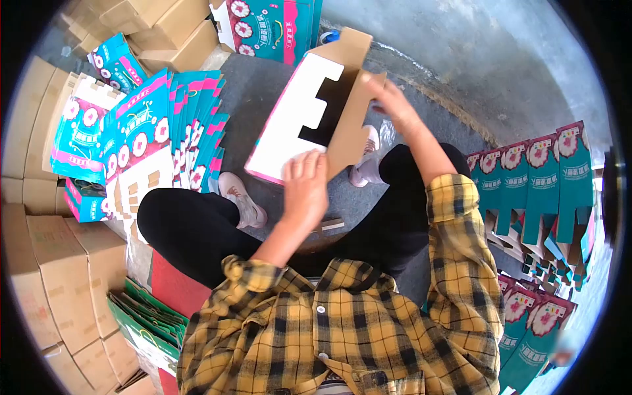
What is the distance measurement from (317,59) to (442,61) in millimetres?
567

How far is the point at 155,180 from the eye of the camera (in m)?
0.547

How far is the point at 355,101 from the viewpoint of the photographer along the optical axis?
1.168 ft

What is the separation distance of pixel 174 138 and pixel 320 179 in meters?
0.557

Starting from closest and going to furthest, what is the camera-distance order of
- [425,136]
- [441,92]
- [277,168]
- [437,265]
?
[437,265]
[425,136]
[277,168]
[441,92]

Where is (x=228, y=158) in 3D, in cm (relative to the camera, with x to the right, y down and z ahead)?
(-32.7, -15.2, 74.7)

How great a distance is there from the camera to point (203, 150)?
669 mm

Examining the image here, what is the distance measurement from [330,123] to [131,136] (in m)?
0.758

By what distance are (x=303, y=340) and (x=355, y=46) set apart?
54.9 cm

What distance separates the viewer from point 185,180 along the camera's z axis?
58.8 cm

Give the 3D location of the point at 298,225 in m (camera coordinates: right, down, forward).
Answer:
(-0.020, 0.048, 0.325)

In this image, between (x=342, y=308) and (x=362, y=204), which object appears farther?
(x=362, y=204)

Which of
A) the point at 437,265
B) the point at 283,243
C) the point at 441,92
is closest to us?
the point at 437,265

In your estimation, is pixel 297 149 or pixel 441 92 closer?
pixel 297 149

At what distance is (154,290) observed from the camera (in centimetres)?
69.5

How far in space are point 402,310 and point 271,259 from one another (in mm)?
220

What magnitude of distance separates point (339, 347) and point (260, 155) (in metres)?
0.351

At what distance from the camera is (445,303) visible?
0.200 metres

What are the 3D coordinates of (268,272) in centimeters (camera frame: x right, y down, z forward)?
(-6.7, 12.0, 30.1)

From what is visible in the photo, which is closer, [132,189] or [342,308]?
[342,308]

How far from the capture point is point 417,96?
0.777 m

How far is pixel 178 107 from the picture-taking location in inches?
22.05

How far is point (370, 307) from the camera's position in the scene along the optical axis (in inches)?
9.54
